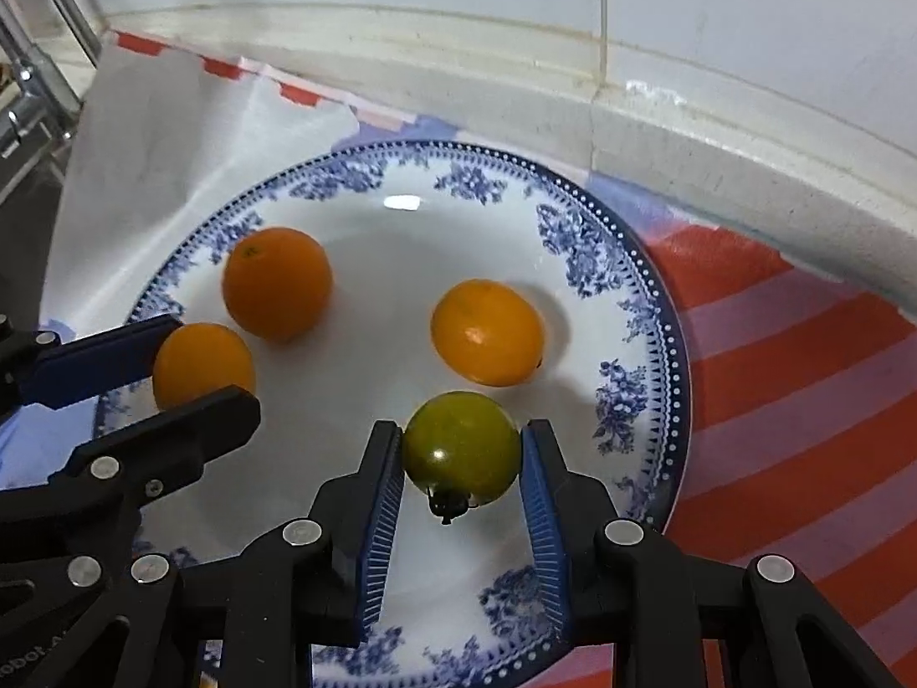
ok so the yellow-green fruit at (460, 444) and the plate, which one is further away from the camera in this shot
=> The plate is deeper.
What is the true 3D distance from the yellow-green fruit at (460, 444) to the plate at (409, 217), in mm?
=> I'd say 118 millimetres.
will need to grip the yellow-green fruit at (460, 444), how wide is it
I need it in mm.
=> Close to 26 millimetres.
